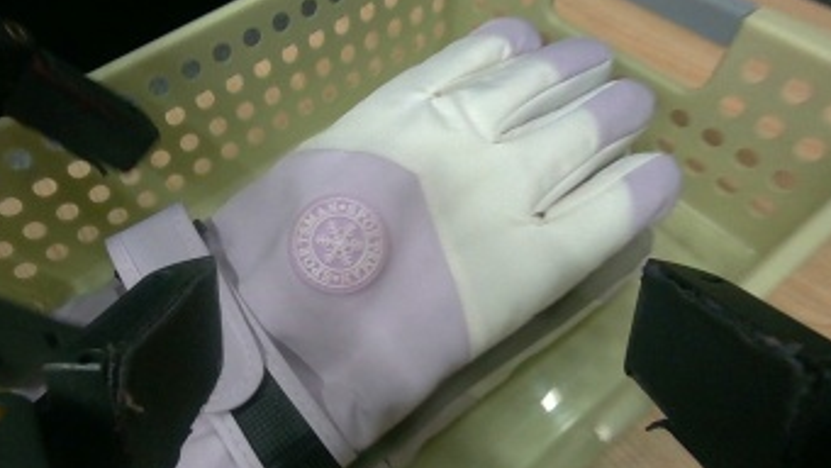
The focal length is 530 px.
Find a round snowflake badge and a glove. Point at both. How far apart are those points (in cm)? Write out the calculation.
Round snowflake badge: pixel (339, 244), depth ≈ 15.6 cm
Glove: pixel (381, 242), depth ≈ 15.8 cm
Gap across the image ≈ 1.2 cm
Depth gap = 15.8 - 15.6 = 0.2 cm
Straight-line distance = sqrt(gap across the image^2 + depth gap^2) = sqrt(1.2^2 + 0.2^2) = 1.2 cm
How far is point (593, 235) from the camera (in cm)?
16.3
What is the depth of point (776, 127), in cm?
18.9
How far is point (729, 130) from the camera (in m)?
0.203
